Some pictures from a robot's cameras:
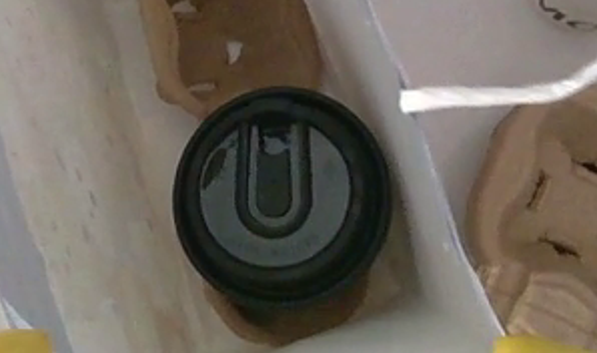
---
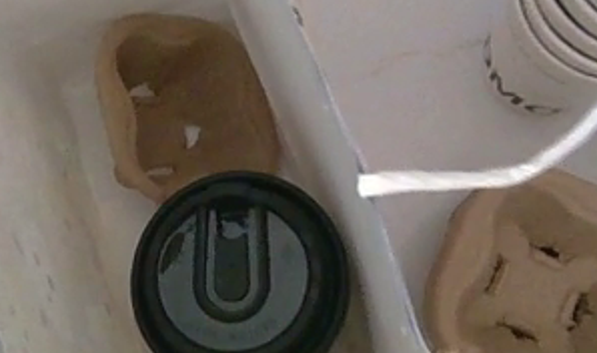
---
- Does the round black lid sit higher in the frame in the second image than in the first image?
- no
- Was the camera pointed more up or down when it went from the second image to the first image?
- down
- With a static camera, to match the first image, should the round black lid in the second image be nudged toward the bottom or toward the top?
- toward the top
